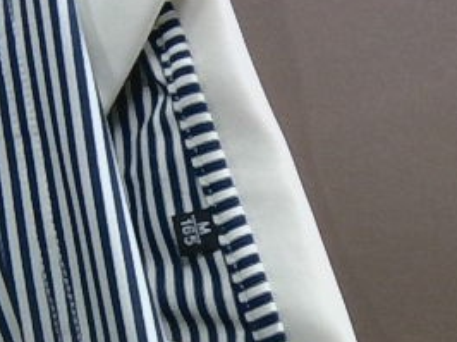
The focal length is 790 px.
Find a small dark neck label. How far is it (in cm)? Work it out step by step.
Location: (196, 236)
Opposite edges: (189, 211), (200, 253)
Apparent span = √((200 - 189)² + (253 - 211)²) = 43 px
True span ≈ 1.4 cm
Depth = focal length · true span / apparent span = 790 · 1.4 / 43 = 25.7 cm
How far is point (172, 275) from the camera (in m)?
0.261
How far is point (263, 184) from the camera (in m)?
0.259
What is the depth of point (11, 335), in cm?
25.7
